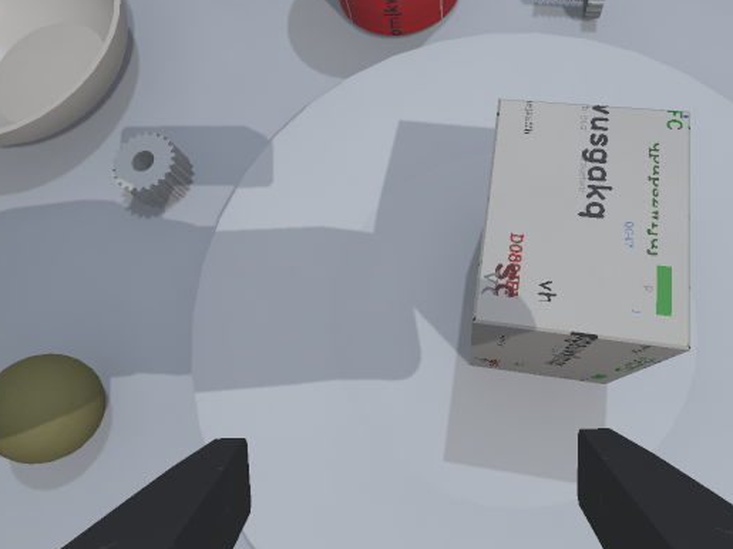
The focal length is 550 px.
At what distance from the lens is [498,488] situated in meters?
0.207

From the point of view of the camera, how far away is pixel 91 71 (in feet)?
0.845

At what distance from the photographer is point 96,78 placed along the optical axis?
262 mm

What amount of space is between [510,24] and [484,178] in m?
0.090

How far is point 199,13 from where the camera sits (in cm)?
30.7

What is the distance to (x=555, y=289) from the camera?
0.452ft

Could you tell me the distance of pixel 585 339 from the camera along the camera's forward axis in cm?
13.6

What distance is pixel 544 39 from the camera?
245mm

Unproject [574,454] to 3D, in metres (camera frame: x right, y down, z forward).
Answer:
(0.080, 0.069, 0.206)

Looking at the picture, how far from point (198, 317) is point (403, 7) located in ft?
0.562

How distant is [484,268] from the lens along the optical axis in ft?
0.468

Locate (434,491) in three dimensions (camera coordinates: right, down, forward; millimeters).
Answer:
(27, 84, 211)
